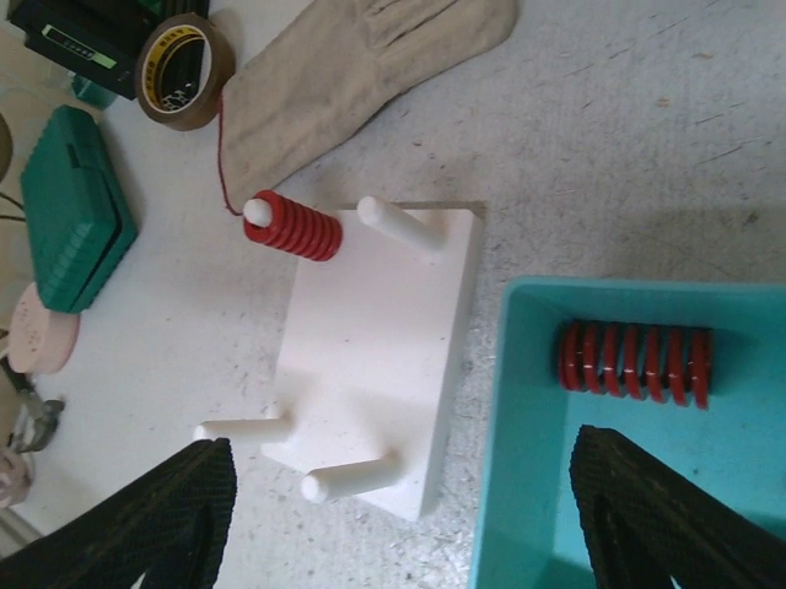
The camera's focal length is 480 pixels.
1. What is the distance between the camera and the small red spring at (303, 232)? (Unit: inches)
About 10.5 inches from the camera.
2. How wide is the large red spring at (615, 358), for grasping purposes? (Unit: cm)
Around 2.7 centimeters, I'd say.
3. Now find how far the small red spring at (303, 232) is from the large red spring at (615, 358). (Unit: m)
They're about 0.170 meters apart.
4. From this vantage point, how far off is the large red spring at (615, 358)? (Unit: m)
Somewhere near 0.179 meters.
